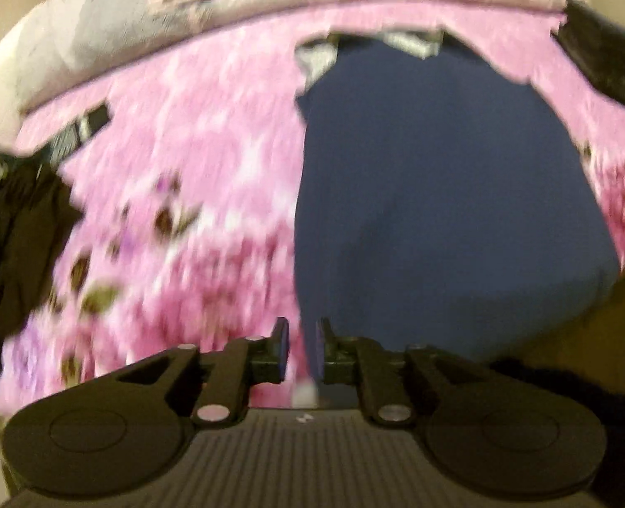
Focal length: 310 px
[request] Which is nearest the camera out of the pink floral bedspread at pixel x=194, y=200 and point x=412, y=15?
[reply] The pink floral bedspread at pixel x=194, y=200.
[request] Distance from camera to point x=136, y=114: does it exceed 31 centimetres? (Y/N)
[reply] Y.
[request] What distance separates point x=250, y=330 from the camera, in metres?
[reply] 0.289 metres.
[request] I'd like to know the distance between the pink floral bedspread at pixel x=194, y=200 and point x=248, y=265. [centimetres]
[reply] 11.8 centimetres.
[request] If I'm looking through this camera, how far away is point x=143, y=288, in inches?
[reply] 12.4 inches.
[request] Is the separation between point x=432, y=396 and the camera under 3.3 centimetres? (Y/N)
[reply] N.
